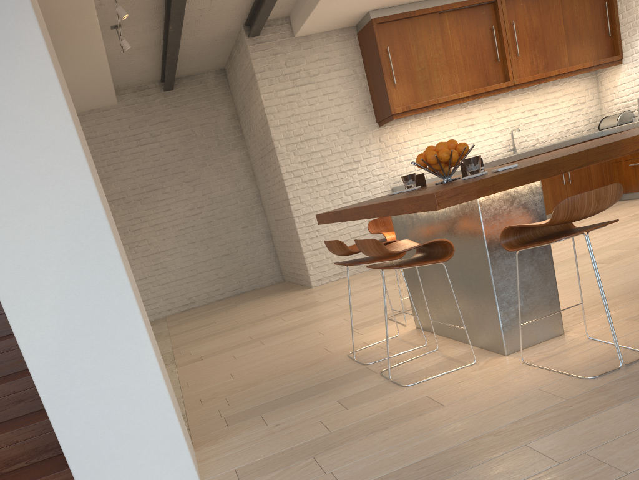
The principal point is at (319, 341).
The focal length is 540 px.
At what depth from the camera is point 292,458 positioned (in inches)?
92.0

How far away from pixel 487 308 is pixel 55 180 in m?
2.08

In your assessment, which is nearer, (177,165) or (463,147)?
(463,147)

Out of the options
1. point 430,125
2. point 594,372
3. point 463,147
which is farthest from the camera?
point 430,125

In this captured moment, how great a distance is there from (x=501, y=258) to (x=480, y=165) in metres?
0.47

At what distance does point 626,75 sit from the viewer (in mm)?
7041

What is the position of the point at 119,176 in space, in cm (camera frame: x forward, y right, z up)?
(734, -270, 222)

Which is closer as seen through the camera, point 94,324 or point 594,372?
point 94,324

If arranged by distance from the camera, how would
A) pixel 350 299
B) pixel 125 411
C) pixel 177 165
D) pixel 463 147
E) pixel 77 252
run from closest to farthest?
pixel 77 252
pixel 125 411
pixel 463 147
pixel 350 299
pixel 177 165

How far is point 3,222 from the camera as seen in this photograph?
193 cm

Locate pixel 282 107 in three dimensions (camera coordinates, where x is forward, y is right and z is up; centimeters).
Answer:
(630, -42, 271)

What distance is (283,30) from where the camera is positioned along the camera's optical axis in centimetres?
617

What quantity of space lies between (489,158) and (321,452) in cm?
608

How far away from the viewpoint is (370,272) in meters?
6.75

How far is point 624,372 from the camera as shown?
7.52ft

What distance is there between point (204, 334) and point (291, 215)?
1.93 metres

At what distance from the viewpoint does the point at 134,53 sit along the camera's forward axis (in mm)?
6012

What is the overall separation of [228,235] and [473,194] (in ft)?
19.8

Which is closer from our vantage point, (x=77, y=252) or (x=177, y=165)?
(x=77, y=252)

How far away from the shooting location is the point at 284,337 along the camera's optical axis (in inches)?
180

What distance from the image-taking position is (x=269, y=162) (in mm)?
6814

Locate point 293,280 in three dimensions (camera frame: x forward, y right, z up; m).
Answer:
(7.60, -0.36, 0.85)

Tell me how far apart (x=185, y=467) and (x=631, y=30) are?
7708mm
